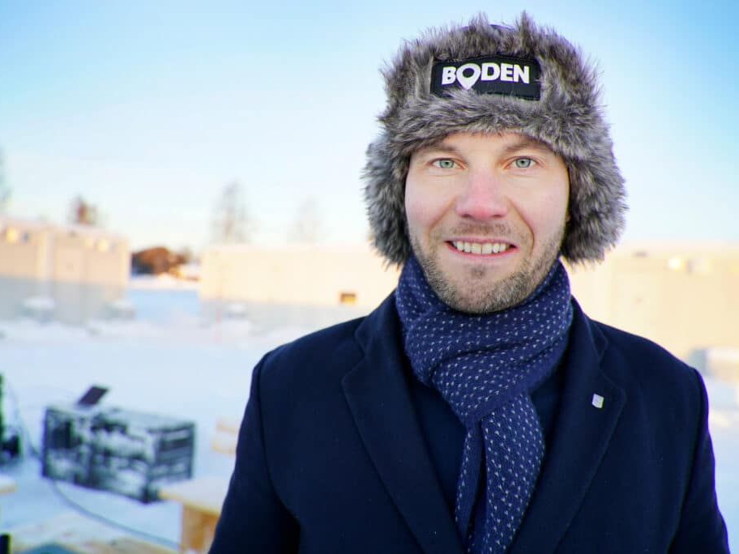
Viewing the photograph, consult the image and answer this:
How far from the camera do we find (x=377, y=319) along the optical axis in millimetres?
1601

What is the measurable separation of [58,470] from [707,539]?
5248 mm

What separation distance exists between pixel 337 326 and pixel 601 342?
782mm

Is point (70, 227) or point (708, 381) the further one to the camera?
point (70, 227)

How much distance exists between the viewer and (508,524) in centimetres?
121

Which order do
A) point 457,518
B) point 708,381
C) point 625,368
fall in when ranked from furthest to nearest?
point 708,381
point 625,368
point 457,518

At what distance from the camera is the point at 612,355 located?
1524 millimetres

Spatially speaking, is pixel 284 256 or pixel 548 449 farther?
pixel 284 256

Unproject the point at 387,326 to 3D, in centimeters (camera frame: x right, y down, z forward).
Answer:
(5, 14, 154)

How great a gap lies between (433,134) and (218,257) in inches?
704

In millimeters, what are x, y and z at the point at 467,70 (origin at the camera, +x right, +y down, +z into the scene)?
(266, -558, 1461)

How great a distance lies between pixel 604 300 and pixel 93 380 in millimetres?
9882

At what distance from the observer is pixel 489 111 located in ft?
4.44

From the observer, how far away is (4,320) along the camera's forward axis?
15.4 m

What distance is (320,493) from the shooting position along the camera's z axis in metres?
1.32

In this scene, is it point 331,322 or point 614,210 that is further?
point 331,322

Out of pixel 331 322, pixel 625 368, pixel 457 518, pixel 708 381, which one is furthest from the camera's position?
pixel 331 322

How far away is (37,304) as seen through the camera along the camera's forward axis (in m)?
15.8

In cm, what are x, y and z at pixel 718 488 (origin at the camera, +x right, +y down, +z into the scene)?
(278, 169, 437)

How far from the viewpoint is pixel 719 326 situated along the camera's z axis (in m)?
10.3

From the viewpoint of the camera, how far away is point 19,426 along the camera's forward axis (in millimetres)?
5585

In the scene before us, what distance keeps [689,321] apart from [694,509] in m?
10.7

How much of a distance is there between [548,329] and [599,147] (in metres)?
0.54
